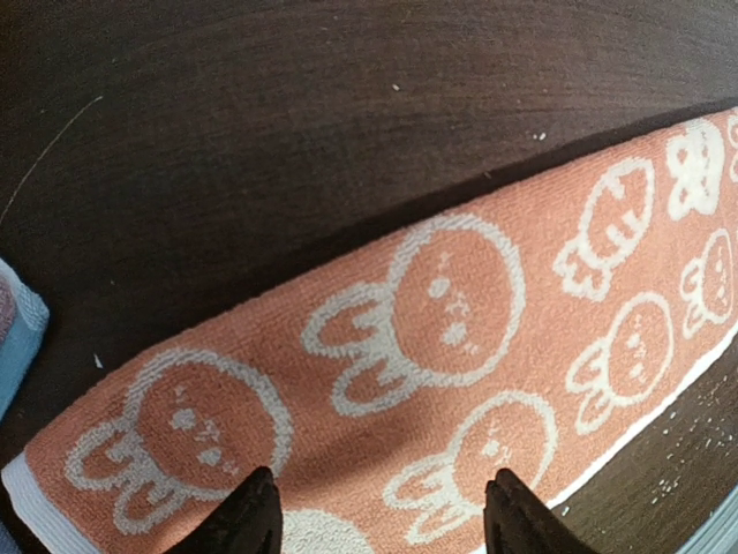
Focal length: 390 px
<question>You're looking through the wrist camera. How would you move to aim straight at the orange towel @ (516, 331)? (in cm)</question>
<answer>right 4 cm, up 3 cm</answer>
<question>How far forward of the tool tip is the orange towel, along the tool axis? (in cm)</question>
<answer>roughly 4 cm</answer>
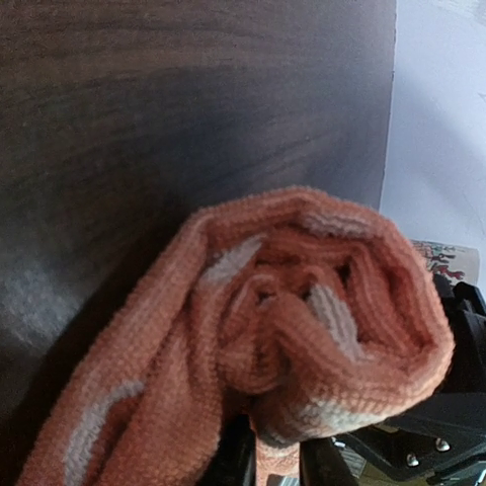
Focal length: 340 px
<question>You're looking through the wrist camera. How would you move to aim straight at the orange towel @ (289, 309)? (in cm)</question>
<answer>right 0 cm, up 5 cm</answer>
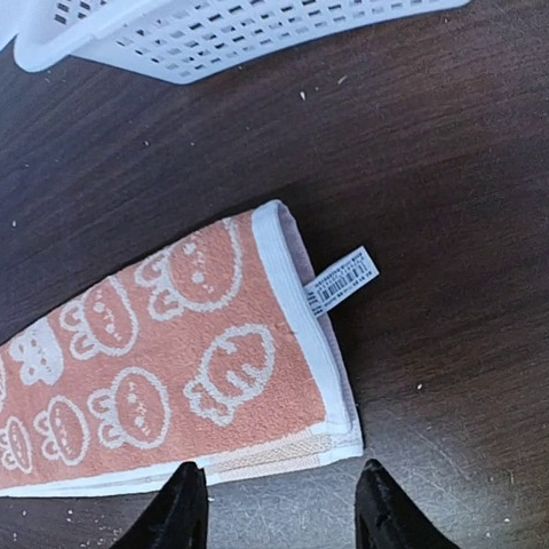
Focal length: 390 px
<question>You're looking through the wrist camera. How would you move to aim straight at the white label? (in cm)</question>
<answer>right 3 cm, up 2 cm</answer>
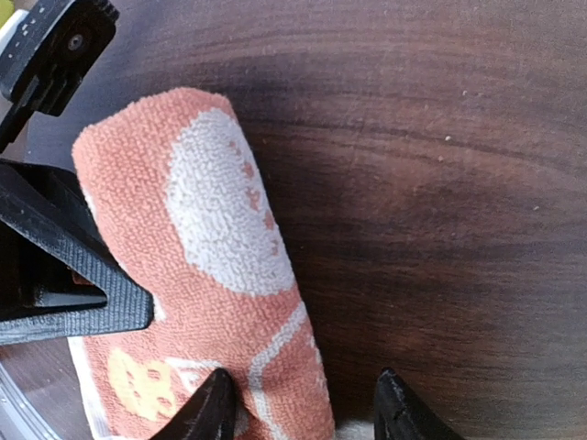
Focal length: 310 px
<question>You're looking through the wrist camera. How would you move to aim straight at the orange towel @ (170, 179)? (in cm)</question>
<answer>left 3 cm, up 7 cm</answer>
